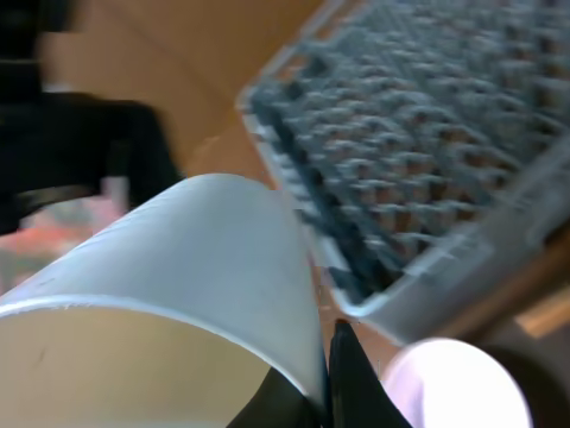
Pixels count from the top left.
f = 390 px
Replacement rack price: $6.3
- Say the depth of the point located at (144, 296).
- 6.7 cm or so.
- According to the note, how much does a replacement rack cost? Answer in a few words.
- $6.3
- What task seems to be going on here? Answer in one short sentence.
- A gripper seems to be handling a pale cup-like object near a grey rack.
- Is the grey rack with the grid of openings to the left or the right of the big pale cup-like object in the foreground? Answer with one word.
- Right
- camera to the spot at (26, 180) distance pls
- 20.0 cm or so.
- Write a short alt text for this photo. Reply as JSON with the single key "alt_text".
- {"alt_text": "Blurry, tilted close-up of a pale cup-like object in front of a grey rack with a grid of openings on a brown surface"}
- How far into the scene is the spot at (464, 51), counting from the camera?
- Approximately 49.6 cm.
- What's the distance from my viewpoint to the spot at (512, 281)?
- I'd say 34.5 cm.
